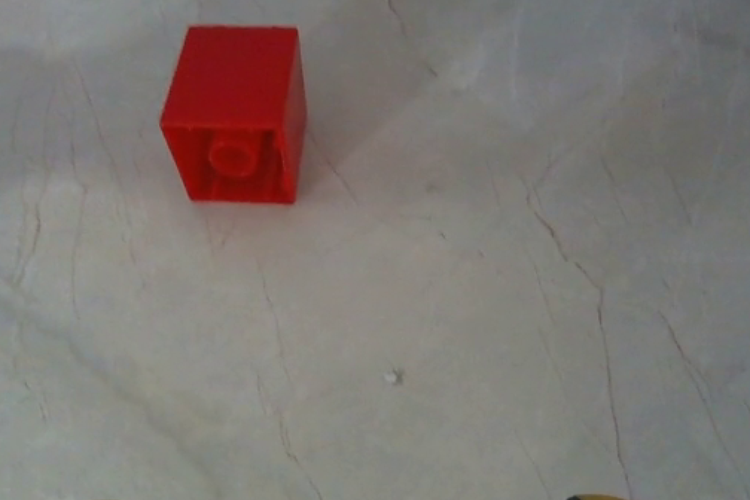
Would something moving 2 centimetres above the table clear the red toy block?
no
